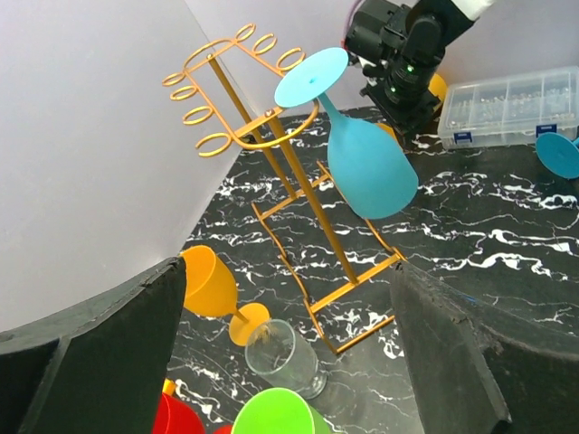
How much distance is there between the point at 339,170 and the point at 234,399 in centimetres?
37.3

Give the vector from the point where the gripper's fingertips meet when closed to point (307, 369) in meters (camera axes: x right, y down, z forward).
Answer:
(0.023, 0.165, 0.320)

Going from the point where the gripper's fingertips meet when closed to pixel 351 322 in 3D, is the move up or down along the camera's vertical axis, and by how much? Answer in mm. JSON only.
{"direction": "down", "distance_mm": 132}

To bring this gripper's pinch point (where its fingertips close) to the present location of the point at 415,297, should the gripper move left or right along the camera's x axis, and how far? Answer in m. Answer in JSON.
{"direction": "right", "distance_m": 0.040}

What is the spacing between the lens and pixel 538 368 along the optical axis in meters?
0.06

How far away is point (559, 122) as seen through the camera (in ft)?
1.86

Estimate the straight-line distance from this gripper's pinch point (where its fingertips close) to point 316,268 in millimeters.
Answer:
506

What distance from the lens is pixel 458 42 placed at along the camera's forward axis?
2.256ft

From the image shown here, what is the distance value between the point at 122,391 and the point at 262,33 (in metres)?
0.85

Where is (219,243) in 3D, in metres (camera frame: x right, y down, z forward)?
(-0.142, 0.054, 0.798)

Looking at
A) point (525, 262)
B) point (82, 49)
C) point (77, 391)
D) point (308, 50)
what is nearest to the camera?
point (77, 391)

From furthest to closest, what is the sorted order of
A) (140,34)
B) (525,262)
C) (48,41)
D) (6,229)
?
(140,34), (48,41), (6,229), (525,262)

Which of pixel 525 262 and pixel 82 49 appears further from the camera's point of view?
pixel 82 49

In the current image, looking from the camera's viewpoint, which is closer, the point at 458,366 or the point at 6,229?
the point at 458,366

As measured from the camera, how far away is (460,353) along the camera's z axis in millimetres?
88

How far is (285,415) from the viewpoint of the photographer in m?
0.38

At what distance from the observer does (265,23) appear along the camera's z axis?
807 mm

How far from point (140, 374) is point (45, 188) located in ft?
2.08

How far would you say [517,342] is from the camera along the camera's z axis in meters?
0.07

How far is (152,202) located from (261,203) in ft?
0.72

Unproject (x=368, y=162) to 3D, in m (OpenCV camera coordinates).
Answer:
(0.080, -0.055, 0.393)

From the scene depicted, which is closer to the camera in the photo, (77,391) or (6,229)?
(77,391)

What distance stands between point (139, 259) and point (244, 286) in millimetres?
232

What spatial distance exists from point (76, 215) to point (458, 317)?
27.84 inches

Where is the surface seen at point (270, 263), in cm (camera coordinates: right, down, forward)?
(-3.3, 8.3, 70.0)

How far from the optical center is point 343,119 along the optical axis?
38.4 cm

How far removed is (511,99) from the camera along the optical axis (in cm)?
64.5
